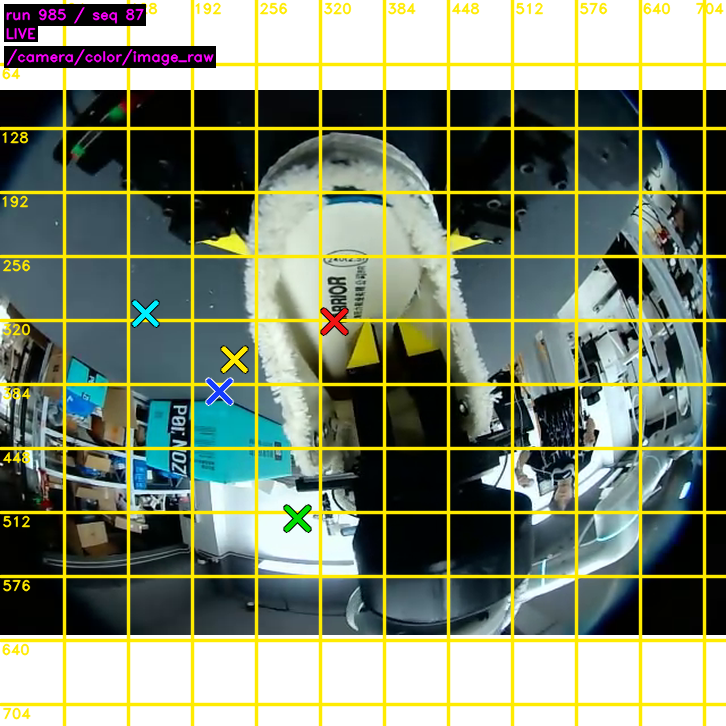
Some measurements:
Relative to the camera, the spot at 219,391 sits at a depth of 32.9 cm.
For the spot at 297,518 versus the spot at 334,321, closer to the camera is the spot at 334,321.
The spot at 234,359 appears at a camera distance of 23.3 cm.
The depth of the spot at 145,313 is 14.2 cm.
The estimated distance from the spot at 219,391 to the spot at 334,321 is 28.8 cm.
